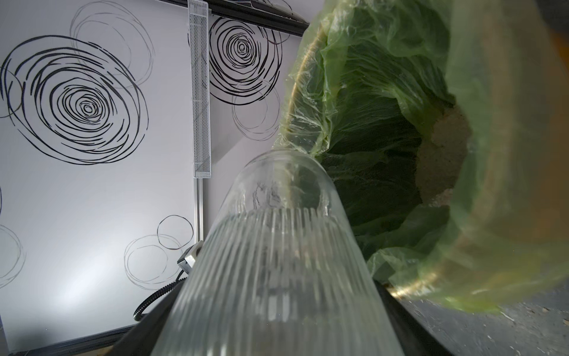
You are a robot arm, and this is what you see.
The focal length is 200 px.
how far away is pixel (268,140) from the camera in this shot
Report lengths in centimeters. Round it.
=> 77
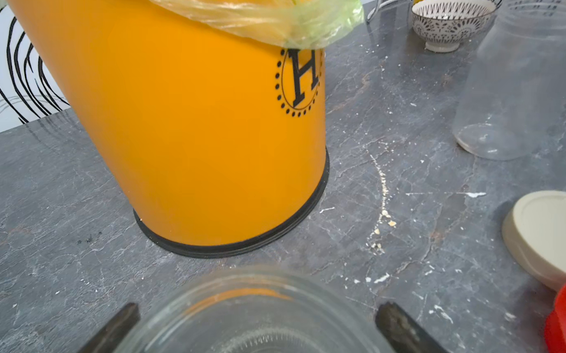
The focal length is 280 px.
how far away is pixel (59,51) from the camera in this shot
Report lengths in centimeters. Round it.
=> 13
